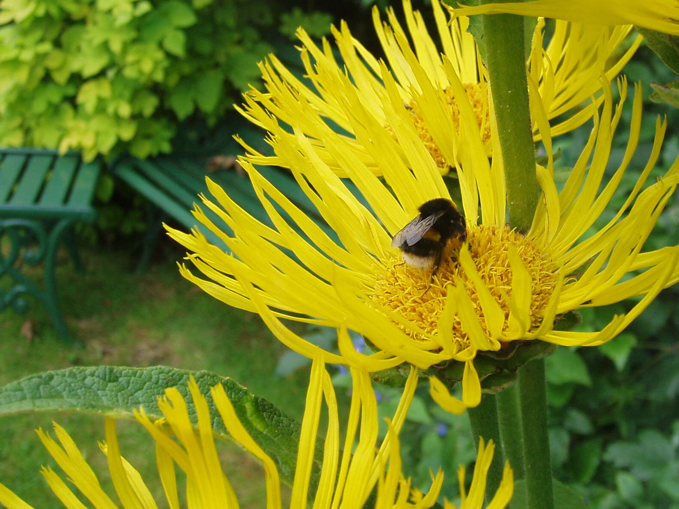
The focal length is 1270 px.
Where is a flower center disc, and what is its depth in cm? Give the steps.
Location: (492, 272)
Endpoints: (377, 303), (552, 264)
Span in pixels = √((552 - 377)² + (303 - 264)²) = 179 px
Real span ≈ 4.0 cm
Depth = focal length · real span / span in pixels = 1270 · 4.0 / 179 = 28.4 cm
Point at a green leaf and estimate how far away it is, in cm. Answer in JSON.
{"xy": [144, 395], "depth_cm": 26.0}
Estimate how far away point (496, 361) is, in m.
0.25
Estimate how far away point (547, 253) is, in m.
0.29
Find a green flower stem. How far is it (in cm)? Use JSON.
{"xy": [509, 80], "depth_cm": 25.3}
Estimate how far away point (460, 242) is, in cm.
28.4
